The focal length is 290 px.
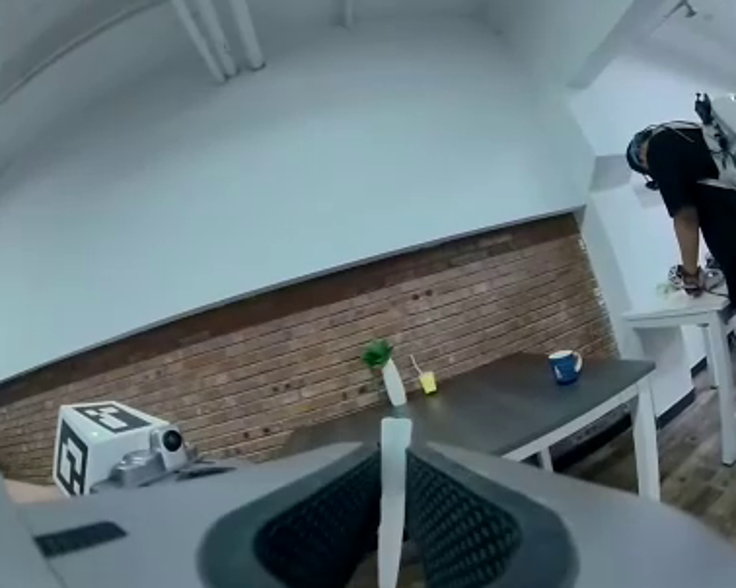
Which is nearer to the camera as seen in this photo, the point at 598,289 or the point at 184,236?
the point at 184,236

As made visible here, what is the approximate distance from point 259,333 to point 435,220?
1021 mm

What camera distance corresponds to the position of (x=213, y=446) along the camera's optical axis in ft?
4.313

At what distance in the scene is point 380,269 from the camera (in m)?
1.477

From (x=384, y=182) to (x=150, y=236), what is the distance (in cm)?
122.9

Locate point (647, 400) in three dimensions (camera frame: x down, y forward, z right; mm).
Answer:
(315, 620, 820)

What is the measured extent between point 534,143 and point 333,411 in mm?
1877

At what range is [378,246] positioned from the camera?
1.350 m

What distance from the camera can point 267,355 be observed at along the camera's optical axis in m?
1.398

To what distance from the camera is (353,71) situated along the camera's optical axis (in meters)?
1.514

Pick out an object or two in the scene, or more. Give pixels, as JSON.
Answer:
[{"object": "straw", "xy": [394, 507]}]

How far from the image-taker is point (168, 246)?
1330 millimetres

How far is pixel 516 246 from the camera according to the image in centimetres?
152.0

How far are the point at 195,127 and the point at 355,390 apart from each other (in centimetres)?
169.0

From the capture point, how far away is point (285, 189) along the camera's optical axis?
1.382 metres

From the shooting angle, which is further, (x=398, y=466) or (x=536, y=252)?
(x=536, y=252)

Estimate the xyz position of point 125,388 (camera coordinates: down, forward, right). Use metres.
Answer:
(0.509, 1.344, -1.345)

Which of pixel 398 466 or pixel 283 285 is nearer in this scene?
pixel 398 466
